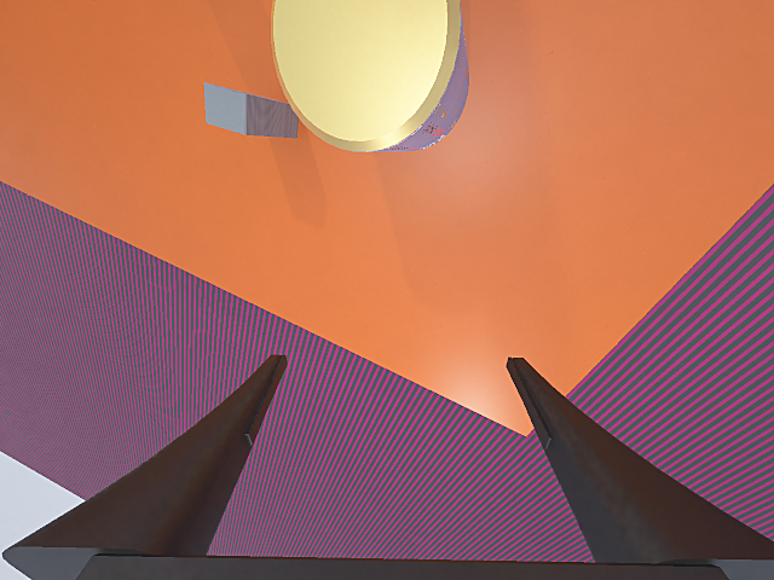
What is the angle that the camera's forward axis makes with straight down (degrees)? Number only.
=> 29
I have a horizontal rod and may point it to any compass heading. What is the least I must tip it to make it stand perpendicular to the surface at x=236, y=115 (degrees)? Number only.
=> 90
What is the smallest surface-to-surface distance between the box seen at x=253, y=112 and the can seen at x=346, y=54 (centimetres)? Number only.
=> 5.0
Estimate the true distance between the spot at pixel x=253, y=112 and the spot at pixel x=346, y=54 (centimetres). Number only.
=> 10.3
